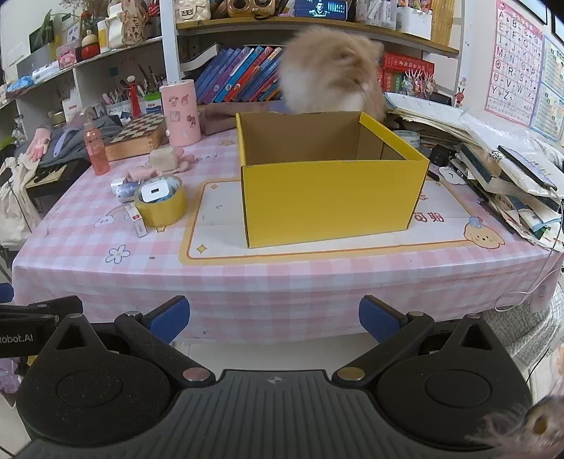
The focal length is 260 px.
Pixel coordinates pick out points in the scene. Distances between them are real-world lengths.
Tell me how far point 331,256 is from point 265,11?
70.2 centimetres

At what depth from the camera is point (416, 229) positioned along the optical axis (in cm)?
36.9

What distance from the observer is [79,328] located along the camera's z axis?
0.07m

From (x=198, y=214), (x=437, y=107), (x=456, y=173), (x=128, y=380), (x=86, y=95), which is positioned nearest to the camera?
(x=128, y=380)

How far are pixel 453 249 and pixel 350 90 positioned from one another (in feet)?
1.09

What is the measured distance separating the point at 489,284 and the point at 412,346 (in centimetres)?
44.6

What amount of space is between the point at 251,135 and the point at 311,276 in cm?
27.7

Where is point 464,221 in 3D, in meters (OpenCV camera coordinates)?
(0.349, -0.025, 0.385)

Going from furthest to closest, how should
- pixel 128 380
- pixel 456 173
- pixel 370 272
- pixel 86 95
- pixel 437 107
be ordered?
1. pixel 86 95
2. pixel 437 107
3. pixel 456 173
4. pixel 370 272
5. pixel 128 380

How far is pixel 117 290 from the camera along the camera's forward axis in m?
0.33

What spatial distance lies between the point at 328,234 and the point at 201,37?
36.28 inches

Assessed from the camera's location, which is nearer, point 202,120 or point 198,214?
point 198,214

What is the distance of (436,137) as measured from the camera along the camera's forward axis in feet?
1.87

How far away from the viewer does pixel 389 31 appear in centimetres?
55.3

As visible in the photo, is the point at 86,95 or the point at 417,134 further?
the point at 86,95

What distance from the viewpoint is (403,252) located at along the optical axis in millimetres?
334

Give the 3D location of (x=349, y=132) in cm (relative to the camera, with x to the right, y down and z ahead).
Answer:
(14.9, -19.9, 46.6)

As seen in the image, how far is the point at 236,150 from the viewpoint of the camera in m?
0.58

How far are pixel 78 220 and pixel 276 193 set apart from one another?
1.254ft

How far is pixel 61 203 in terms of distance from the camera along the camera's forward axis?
1.463ft

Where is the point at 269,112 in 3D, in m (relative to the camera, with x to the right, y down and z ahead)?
(-0.004, -0.214, 0.426)

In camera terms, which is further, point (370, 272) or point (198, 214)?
point (198, 214)

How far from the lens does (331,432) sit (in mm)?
39
